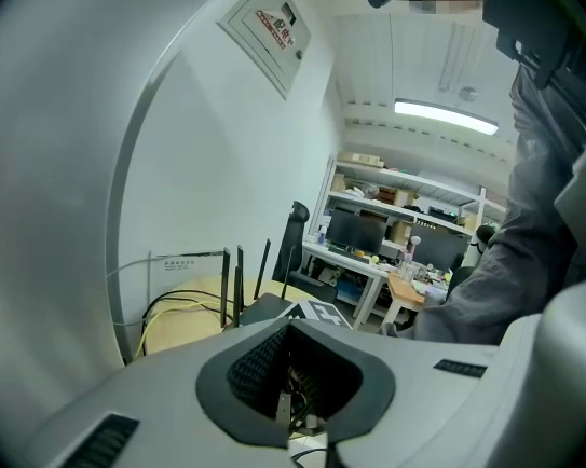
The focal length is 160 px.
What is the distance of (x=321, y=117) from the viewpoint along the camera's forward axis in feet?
5.105

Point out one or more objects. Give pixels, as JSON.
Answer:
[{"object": "framed notice", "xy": [272, 29]}]

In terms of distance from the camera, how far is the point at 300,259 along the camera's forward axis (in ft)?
5.233

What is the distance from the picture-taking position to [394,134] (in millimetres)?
2214

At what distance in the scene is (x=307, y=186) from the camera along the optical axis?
174.9 cm

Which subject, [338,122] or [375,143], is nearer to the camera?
[338,122]

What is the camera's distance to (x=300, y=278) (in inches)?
42.28

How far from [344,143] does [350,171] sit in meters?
0.783

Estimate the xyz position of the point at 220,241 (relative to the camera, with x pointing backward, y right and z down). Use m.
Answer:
(-0.643, -0.300, 0.029)

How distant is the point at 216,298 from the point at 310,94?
4.013 feet

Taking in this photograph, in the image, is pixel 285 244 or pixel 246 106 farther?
pixel 285 244

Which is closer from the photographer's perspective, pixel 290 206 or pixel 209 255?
pixel 209 255

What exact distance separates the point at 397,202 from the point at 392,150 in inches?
40.16

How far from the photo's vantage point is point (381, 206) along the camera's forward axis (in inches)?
74.07

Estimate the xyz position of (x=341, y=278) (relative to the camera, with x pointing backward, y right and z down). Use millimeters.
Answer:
(-2353, 733, 676)

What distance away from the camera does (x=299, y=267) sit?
64.93 inches

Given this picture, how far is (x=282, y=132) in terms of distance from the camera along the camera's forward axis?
0.764 m

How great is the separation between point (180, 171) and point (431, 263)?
6.271ft
